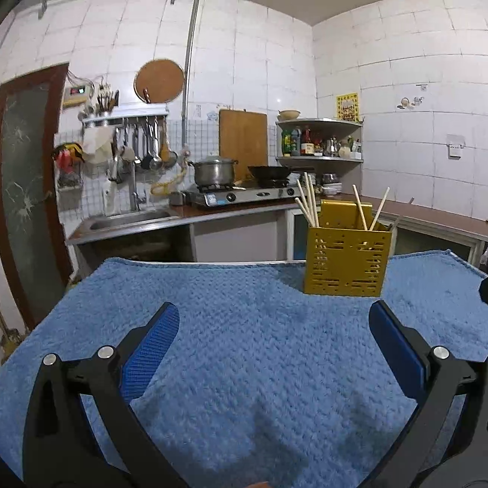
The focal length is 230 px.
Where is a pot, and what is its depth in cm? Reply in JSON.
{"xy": [217, 170], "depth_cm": 126.1}
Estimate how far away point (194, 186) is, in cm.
150.7
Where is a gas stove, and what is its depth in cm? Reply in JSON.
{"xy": [217, 197], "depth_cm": 118.2}
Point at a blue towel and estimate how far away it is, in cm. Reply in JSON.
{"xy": [273, 383], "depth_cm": 23.1}
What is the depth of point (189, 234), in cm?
107.9
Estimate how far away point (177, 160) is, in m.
1.44
